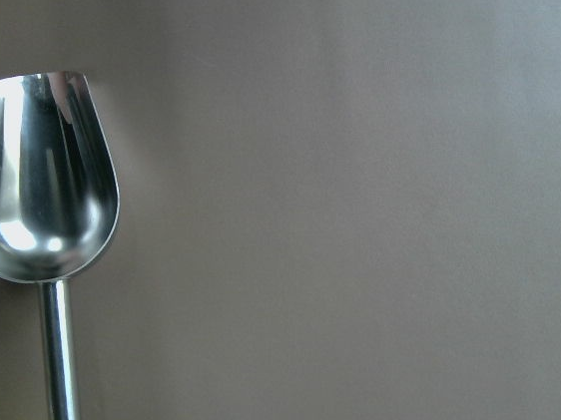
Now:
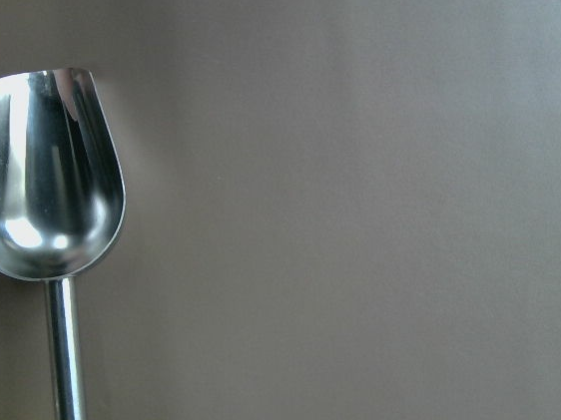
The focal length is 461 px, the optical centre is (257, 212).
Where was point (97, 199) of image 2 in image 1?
[91, 201]
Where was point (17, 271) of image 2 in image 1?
[10, 274]
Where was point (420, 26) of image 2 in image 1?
[412, 30]
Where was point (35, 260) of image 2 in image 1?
[29, 263]
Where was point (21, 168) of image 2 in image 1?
[15, 170]
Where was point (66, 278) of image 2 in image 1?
[60, 281]
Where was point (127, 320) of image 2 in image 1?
[121, 322]
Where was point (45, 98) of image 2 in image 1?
[39, 101]
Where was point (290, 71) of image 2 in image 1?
[284, 74]
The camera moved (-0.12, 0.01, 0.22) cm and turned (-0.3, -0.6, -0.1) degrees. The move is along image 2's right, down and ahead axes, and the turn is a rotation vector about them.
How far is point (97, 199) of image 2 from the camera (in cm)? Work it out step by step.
Same point in image 1: (91, 201)
Lens distortion: small
With the camera's turn undone = (91, 201) rotated by (0.3, 0.6, 0.1) degrees = (96, 198)
Parallax in x = 96 - 97 = -1 px, too small to triangulate
Depth: about 31.0 cm
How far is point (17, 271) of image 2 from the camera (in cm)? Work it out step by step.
Same point in image 1: (10, 274)
Lens distortion: small
With the camera's turn undone = (10, 274) rotated by (0.3, 0.6, 0.1) degrees = (16, 271)
Parallax in x = 16 - 17 = -1 px, too small to triangulate
Depth: about 28.2 cm
